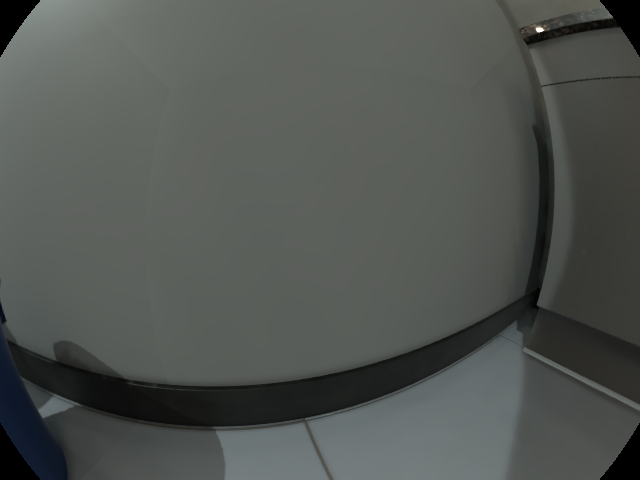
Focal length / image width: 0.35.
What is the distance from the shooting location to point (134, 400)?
17.6cm

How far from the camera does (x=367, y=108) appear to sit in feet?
0.770

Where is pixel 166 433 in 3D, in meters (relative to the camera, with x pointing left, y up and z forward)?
(0.226, -0.285, 0.180)

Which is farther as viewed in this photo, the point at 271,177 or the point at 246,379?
the point at 246,379

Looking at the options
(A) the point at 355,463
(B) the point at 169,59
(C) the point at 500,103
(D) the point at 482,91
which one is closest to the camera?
(B) the point at 169,59

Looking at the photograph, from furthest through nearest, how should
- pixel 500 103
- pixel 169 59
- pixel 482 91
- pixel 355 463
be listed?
pixel 500 103
pixel 482 91
pixel 355 463
pixel 169 59

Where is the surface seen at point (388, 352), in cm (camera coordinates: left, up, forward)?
(-11.0, -18.0, 31.3)

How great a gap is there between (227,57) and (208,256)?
0.721ft

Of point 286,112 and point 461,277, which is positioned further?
point 461,277

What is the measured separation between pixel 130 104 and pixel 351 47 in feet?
0.905

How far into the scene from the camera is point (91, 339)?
0.514 feet

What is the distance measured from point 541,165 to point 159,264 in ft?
3.479

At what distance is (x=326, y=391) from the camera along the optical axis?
27.3cm

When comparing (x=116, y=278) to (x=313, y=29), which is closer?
(x=116, y=278)

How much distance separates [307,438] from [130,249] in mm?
338

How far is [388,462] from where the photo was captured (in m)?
0.183

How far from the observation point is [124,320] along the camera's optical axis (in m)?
0.176

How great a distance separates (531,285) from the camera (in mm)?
568

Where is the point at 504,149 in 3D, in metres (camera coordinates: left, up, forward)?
(-0.429, 0.211, 0.360)

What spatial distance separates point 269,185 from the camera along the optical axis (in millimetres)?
214

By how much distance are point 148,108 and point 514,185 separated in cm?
70.9

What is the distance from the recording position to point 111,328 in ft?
0.555

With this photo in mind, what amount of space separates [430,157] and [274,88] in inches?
8.99
